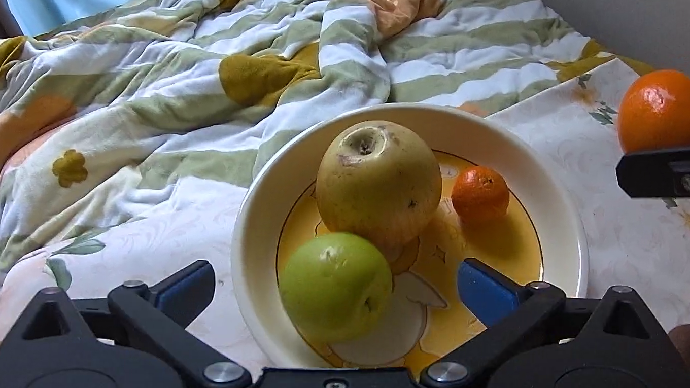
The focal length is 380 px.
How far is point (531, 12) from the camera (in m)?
0.677
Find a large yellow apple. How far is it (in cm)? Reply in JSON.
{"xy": [379, 183], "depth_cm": 17.6}
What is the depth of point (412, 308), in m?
0.188
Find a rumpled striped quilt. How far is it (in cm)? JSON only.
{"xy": [158, 67], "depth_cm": 62.0}
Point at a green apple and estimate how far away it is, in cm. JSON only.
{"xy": [336, 287], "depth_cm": 15.4}
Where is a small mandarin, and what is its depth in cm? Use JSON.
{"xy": [480, 196], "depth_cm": 19.9}
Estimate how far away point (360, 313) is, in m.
0.155
